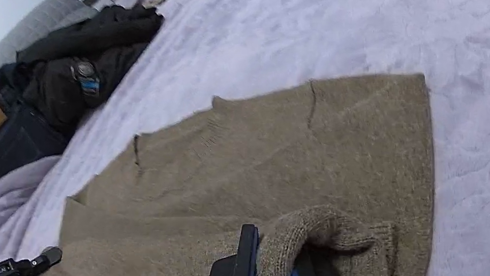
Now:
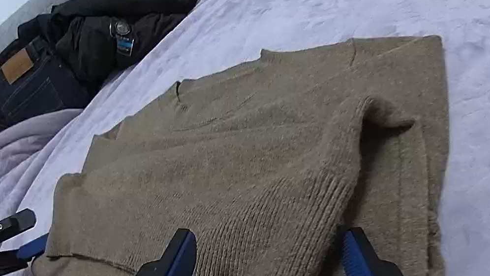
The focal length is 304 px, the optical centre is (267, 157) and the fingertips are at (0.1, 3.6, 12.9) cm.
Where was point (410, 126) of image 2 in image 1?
[368, 247]
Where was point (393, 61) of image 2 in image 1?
[359, 123]
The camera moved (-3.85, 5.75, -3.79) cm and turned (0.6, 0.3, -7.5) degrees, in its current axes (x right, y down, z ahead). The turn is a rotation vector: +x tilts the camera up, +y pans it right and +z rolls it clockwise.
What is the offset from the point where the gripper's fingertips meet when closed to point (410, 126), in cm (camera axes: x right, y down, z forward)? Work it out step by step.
In image 1: (368, 247)
Lens distortion: large, but it has little effect on this depth
Corrected for the turn = (368, 247) rotated by (-0.6, -0.3, 7.5) degrees = (354, 263)
Parallax in y = 263 − 126 = 137 px
Pixels from centre = 263 − 157 = 106 px
Depth = (focal length × move down − pixels from centre × move ahead) / parallax = (304 × 5.75 − 106 × (-3.79)) / 137 = (1748 − (-401.74)) / 137 = 2149.74 / 137 = 15.7 cm
Right of the camera ≈ 8.0 cm
Down from the camera ≈ -1.7 cm
Offset = (right, down, depth) − fingertips = (8.0, -1.7, 15.7) − (0.1, 3.6, 12.9) = (7.9, -5.3, 2.8) cm
Between the fingers? no
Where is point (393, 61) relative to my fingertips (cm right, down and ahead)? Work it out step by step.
In image 1: (359, 123)
Lens distortion: too large to triangulate
Depth ≈ 19.6 cm
Right of the camera ≈ 9.0 cm
Down from the camera ≈ -6.8 cm
Offset = (right, down, depth) − fingertips = (9.0, -6.8, 19.6) − (0.1, 3.6, 12.9) = (8.9, -10.4, 6.7) cm
Between the fingers? no
